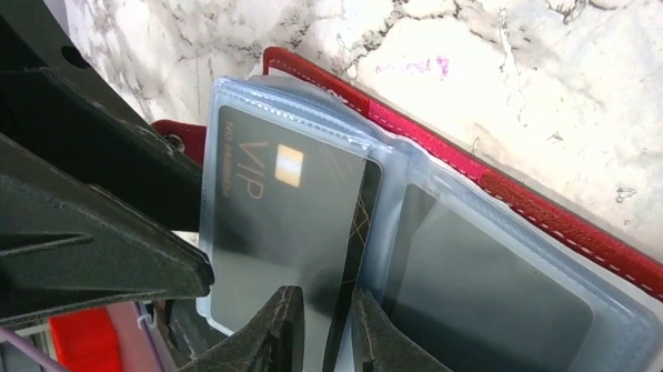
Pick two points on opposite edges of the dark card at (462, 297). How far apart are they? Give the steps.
Real span ≈ 4.9 cm
Edges: (393, 249), (565, 368)
Span in the image = √((565 − 393)² + (368 − 249)²) = 209 px
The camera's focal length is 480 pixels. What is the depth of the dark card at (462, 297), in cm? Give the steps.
Distance from the camera = focal length × real span ÷ span in the image = 480 × 4.9 ÷ 209 = 11.3 cm
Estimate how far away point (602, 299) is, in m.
0.085
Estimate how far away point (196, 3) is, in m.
0.225
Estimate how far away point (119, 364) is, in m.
0.736
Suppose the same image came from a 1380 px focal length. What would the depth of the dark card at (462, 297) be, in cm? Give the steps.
Distance from the camera = focal length × real span ÷ span in the image = 1380 × 4.9 ÷ 209 = 32.4 cm
